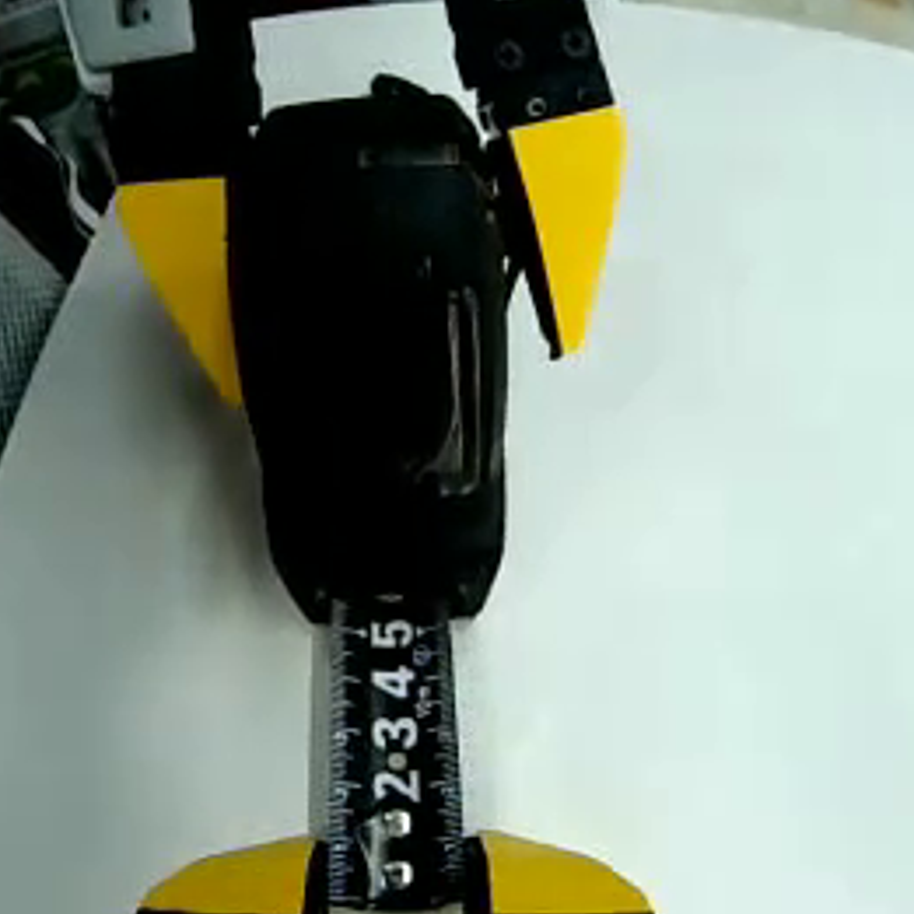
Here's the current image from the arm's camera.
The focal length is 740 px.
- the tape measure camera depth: 12.7 cm.
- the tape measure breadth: 2.2 cm.
